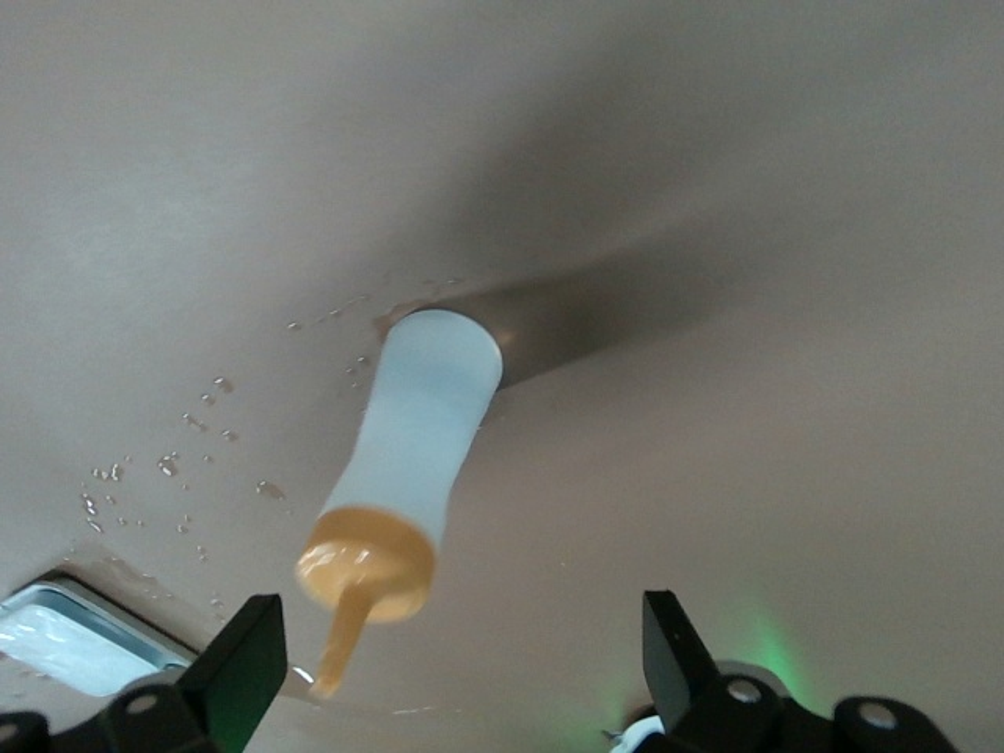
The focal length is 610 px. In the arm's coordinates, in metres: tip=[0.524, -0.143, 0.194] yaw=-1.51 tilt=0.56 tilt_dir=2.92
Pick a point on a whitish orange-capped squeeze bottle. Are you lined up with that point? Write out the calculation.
Whitish orange-capped squeeze bottle: pixel (403, 471)
Spot straight below the gripper: (544, 264)
Offset right in the picture ≈ -0.047 m
Offset up in the picture ≈ -0.042 m
Picture right, in the arm's axes = (cos(yaw), sin(yaw)) = (cos(-1.51), sin(-1.51)) = (0.061, -0.998)
Picture up, in the arm's axes = (-sin(yaw), cos(yaw)) = (0.998, 0.061)
Move = offset right × picture right + offset up × picture up = -0.047 × (0.061, -0.998) + (-0.042) × (0.998, 0.061) = (-0.045, 0.044) m
Target = tip + move = (0.524, -0.143) + (-0.045, 0.044) = (0.479, -0.099) m
Length of the move = √((-0.045)² + 0.044²) = 0.063 m
Lined up (within 0.02 m)? 0.063 ≥ 0.02, so no
